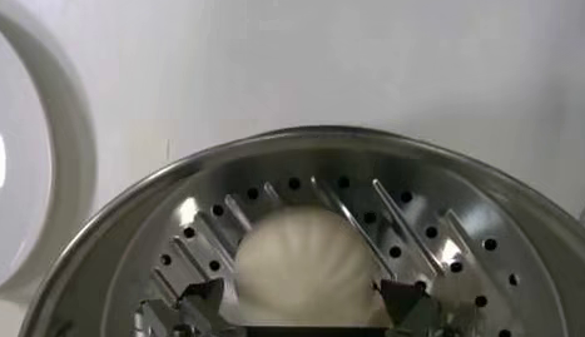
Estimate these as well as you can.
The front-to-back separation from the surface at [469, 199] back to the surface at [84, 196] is 7 in.
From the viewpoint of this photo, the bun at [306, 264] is 8 in away.
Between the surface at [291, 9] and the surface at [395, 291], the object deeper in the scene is the surface at [291, 9].
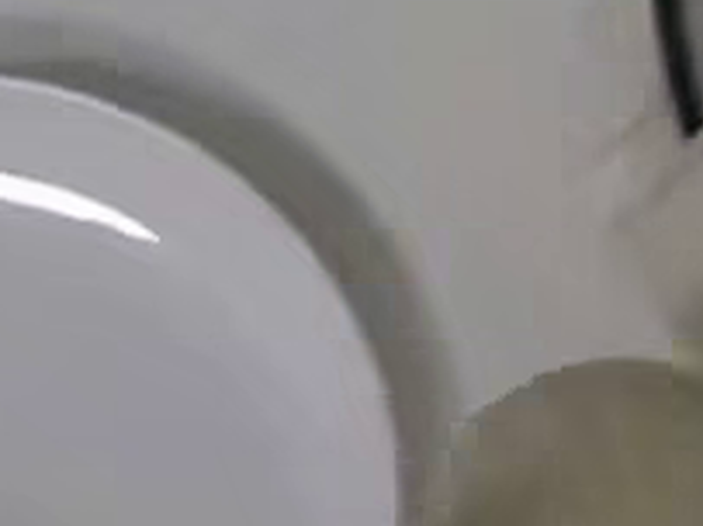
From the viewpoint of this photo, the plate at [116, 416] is 19 in away.
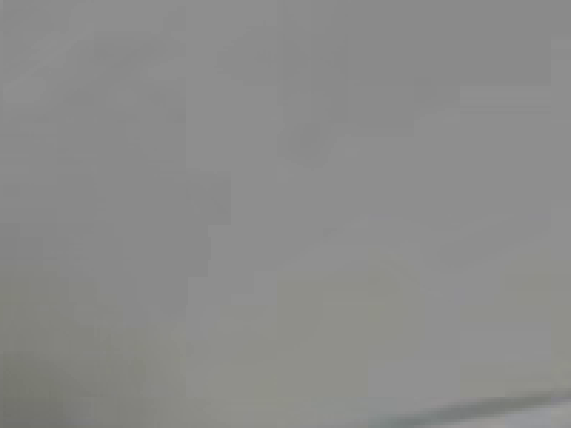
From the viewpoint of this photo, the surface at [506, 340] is 27 in away.
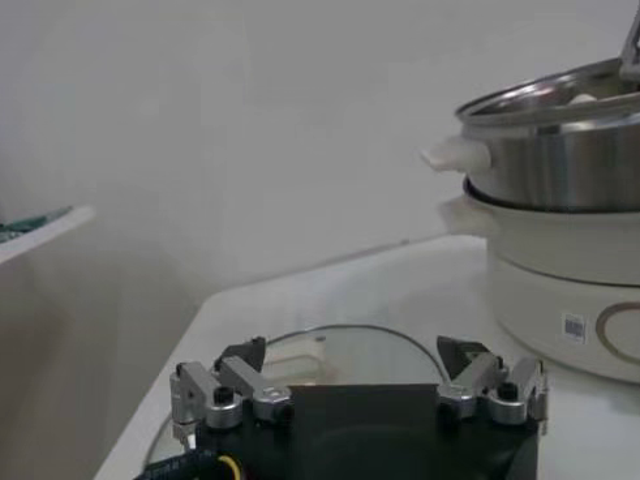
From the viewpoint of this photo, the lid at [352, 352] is 19 in away.
